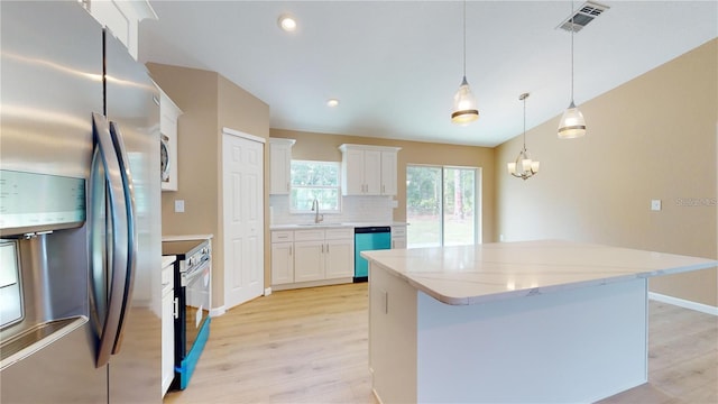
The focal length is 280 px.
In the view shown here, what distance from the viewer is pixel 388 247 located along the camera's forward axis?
4.45m

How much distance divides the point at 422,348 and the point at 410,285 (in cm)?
29

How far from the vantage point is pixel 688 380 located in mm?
1968

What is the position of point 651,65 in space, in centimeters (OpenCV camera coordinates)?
(354, -165, 342)

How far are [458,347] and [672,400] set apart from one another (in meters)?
1.63

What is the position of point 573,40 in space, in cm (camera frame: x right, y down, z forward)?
(225, -169, 295)

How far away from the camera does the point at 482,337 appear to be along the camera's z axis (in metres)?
1.45

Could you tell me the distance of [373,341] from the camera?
5.92 ft

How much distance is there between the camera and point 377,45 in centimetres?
277

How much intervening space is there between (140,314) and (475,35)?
3.29 meters

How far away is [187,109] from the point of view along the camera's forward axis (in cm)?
295

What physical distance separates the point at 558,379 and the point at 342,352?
1473 millimetres

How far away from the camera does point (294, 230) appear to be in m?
3.94

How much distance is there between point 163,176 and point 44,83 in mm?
2246

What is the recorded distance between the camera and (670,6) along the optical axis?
258cm

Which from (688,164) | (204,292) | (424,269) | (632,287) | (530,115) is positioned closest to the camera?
(424,269)

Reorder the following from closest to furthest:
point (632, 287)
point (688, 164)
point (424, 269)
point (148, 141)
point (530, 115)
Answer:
point (148, 141), point (424, 269), point (632, 287), point (688, 164), point (530, 115)

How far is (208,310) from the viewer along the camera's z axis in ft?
8.32

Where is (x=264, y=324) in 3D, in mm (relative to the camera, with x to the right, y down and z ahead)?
(-950, 1231, 2826)

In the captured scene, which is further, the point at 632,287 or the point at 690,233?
the point at 690,233

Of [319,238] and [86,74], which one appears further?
[319,238]

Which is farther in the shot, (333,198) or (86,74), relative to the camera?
(333,198)

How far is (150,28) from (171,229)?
1.83 metres
